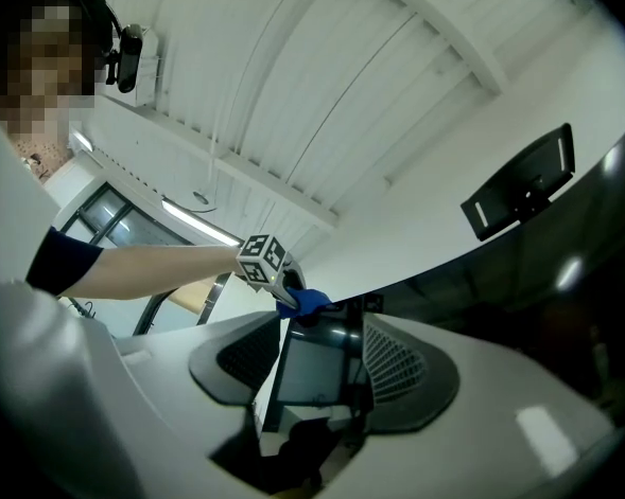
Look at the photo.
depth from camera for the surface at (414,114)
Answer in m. Around 0.767m
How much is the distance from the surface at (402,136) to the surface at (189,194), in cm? Around 260.4cm
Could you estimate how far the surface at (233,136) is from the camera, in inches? Around 46.4in
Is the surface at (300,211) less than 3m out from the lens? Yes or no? Yes
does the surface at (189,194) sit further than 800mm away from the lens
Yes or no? Yes
